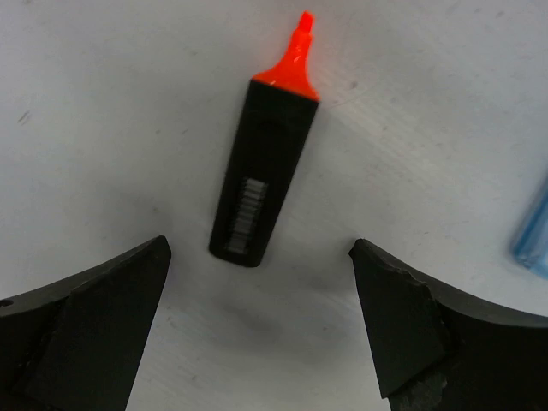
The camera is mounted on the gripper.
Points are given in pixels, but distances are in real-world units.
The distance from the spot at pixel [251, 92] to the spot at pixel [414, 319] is 9 centimetres.
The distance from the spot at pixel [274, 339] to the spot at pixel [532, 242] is 12 centimetres.
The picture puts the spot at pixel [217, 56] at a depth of 13 centimetres.
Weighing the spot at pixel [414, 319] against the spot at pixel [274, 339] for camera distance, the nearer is the spot at pixel [414, 319].
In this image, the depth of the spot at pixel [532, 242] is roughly 14 centimetres.
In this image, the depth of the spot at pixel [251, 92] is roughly 12 centimetres.
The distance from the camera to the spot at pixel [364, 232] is 15 centimetres.
